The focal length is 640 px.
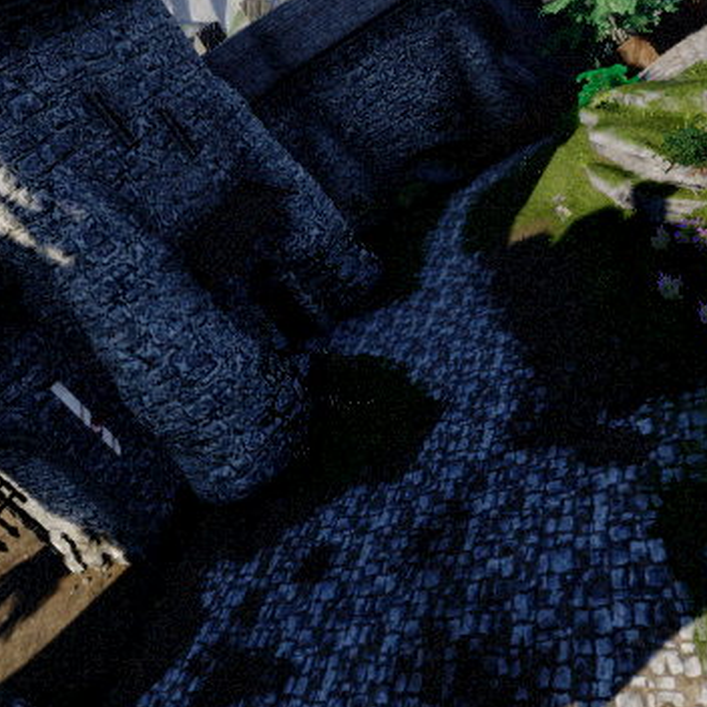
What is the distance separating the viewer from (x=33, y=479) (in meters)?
19.8

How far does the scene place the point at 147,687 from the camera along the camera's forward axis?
16.3 metres

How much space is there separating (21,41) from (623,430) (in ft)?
57.1

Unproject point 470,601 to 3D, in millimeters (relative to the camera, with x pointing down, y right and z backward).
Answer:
(4533, 2225, -12654)

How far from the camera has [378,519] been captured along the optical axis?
1601 centimetres

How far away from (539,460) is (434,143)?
827 inches

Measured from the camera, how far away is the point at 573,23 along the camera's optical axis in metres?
25.2

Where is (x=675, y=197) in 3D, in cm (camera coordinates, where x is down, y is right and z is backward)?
(-425, 871, -1666)

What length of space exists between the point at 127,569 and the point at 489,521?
1250cm

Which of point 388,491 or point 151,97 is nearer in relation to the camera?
point 388,491

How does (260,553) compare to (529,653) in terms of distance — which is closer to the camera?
(529,653)

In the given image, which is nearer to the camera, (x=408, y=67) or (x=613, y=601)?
(x=613, y=601)

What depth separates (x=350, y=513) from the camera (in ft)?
54.8

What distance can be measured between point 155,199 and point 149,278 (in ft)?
9.93

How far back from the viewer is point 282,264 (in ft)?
76.4

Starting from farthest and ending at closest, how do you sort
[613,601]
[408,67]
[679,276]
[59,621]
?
[408,67] > [59,621] > [679,276] > [613,601]

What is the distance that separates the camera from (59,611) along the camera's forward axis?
842 inches

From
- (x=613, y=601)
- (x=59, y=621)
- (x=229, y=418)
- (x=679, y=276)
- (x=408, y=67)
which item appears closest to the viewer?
(x=613, y=601)

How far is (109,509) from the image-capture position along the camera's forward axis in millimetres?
19413

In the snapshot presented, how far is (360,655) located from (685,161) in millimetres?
13788

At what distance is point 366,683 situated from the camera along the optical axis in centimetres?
1293

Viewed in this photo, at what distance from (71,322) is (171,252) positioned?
3.39 m

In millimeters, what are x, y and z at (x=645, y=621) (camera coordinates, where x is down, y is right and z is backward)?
(4096, 4579, -10501)
